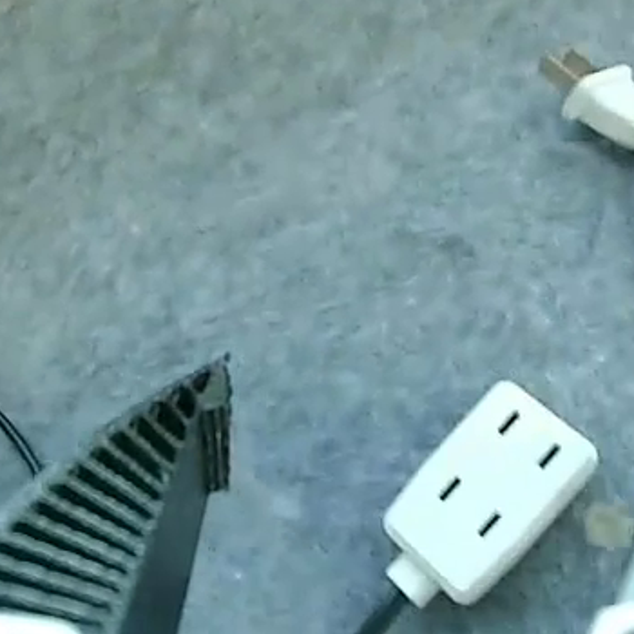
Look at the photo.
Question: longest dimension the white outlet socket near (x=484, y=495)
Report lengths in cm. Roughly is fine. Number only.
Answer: 6

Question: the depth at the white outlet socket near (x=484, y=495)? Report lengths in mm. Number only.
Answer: 196

